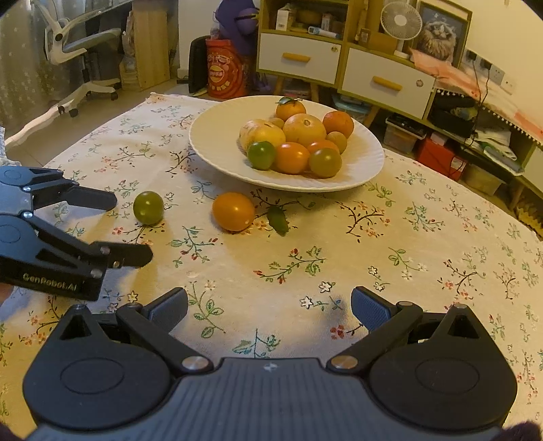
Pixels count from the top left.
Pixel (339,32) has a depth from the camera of 80cm.
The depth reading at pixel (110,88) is 128cm.
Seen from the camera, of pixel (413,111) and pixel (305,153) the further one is pixel (413,111).
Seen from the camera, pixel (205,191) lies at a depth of 24cm.
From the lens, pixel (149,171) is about 26cm away.
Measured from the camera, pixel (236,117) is 29cm away.
